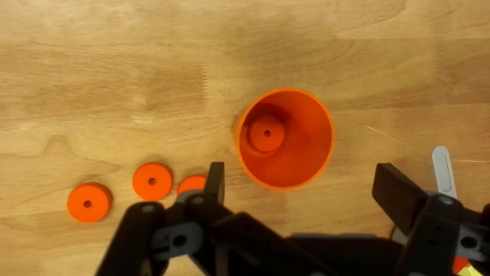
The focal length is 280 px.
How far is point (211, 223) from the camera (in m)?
0.098
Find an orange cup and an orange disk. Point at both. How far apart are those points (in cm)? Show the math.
Orange cup: at (283, 125), depth ≈ 28.6 cm
Orange disk: at (89, 203), depth ≈ 26.1 cm
Gap in the image plane ≈ 19.7 cm
Depth gap = 28.6 − 26.1 = 2.5 cm
Total distance = √(gap in the image plane² + depth gap²) = √(19.7² + 2.5²) = 19.9 cm
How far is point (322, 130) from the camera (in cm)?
22.8
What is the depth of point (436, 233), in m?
0.089
